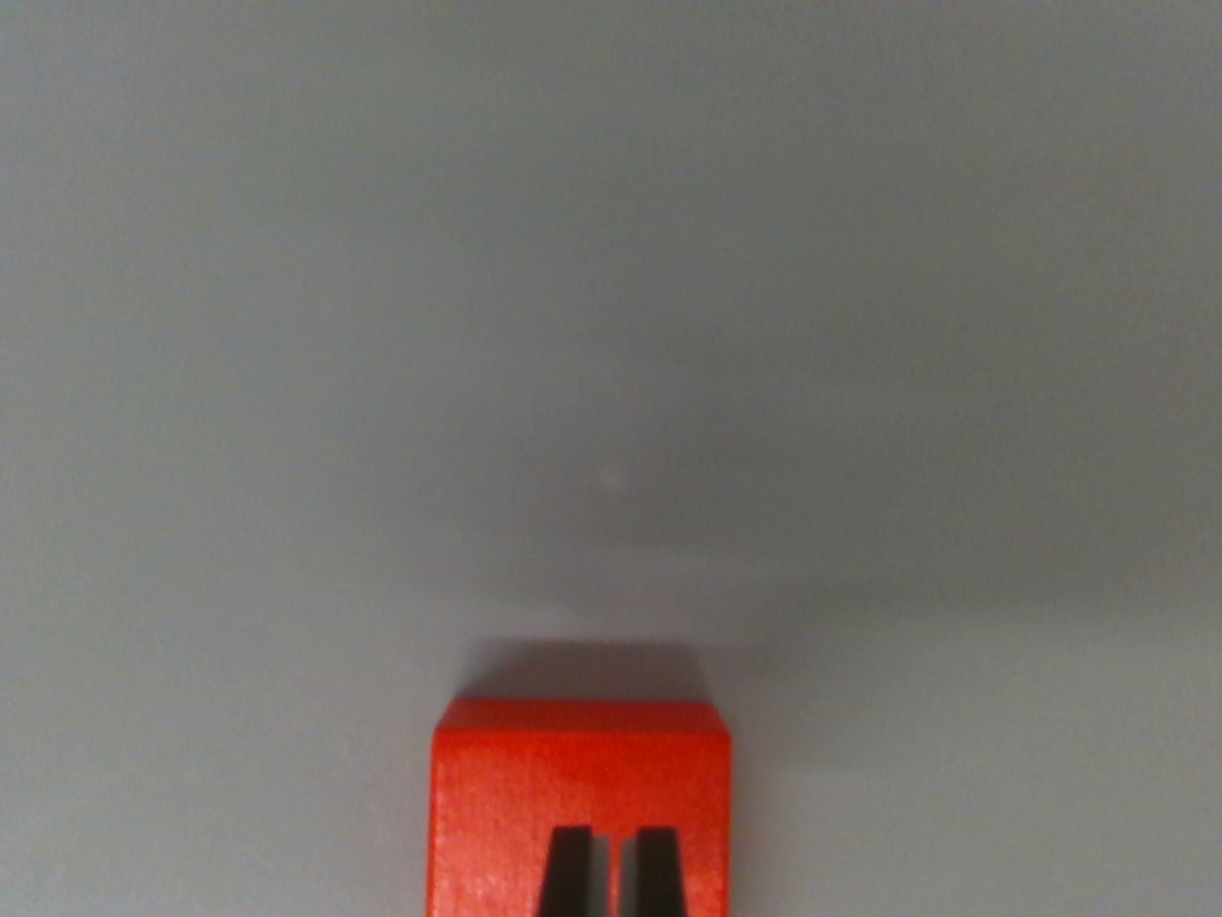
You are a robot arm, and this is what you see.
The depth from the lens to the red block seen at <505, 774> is 17 cm.
